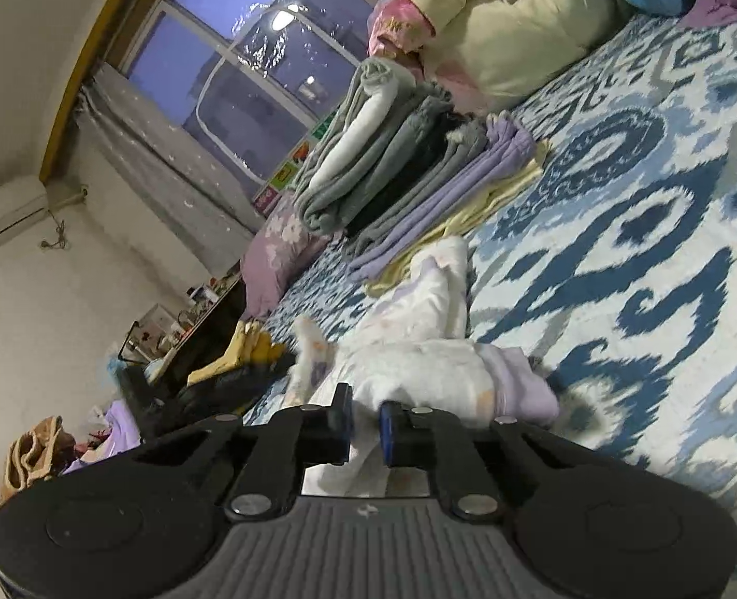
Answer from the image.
Give me the depth of the point at <75, 364>. (in metres) Looks like 1.55 metres.
Give me the depth of the point at <437, 370>. (in metres) Looks like 0.13 metres.
Give me the depth of the point at <273, 157>. (in metres) Looks like 1.79 metres.
Give me the depth of the point at <163, 62>. (in metres) Looks like 1.64 metres.
